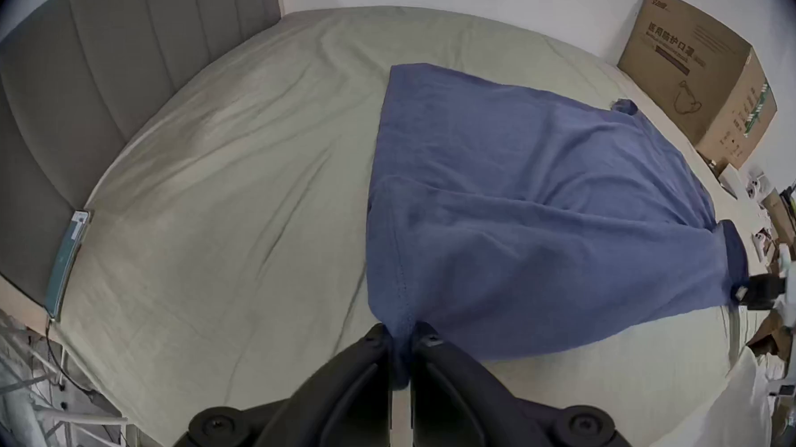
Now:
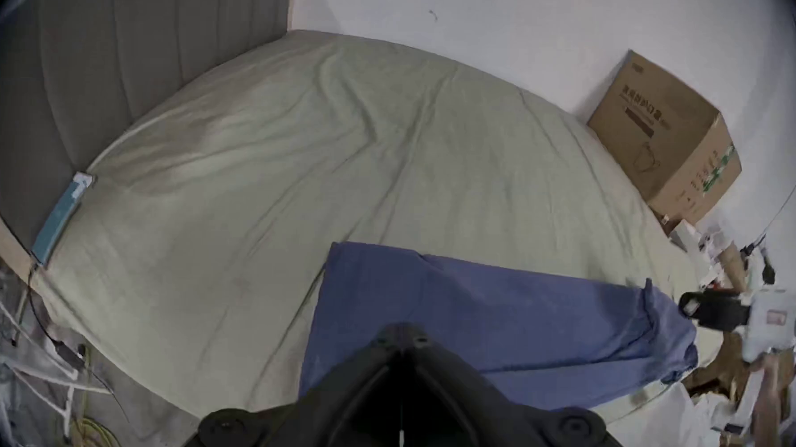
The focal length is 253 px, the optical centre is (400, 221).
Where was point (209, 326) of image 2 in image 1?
[222, 377]
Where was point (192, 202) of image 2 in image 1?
[187, 216]
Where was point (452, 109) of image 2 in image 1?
[481, 59]
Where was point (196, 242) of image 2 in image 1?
[194, 267]
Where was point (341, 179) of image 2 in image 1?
[367, 154]
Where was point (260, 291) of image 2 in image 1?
[279, 324]
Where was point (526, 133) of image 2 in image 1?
[566, 78]
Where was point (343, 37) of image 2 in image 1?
[342, 10]
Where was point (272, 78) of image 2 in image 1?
[270, 60]
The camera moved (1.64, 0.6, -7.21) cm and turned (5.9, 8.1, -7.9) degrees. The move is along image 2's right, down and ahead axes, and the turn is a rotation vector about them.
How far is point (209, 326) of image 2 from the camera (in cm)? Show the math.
In image 1: (222, 377)
Lens distortion: too large to triangulate
Depth by eye ≈ 16.1 cm
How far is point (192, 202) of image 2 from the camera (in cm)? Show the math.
In image 1: (187, 216)
Lens distortion: too large to triangulate
Depth by eye ≈ 22.5 cm
